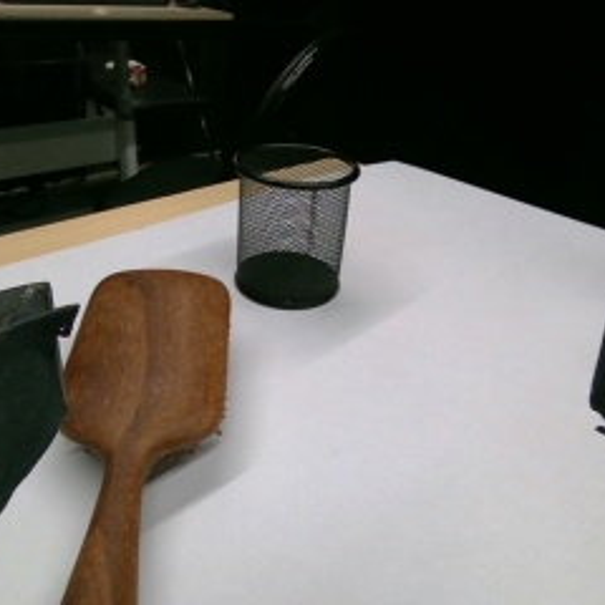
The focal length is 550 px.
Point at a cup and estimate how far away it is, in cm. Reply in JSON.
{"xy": [293, 268], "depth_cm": 39.2}
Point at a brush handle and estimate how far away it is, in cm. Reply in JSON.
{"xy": [102, 560], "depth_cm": 20.3}
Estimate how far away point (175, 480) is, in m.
0.267
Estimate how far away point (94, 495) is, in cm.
25.6
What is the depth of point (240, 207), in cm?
39.3
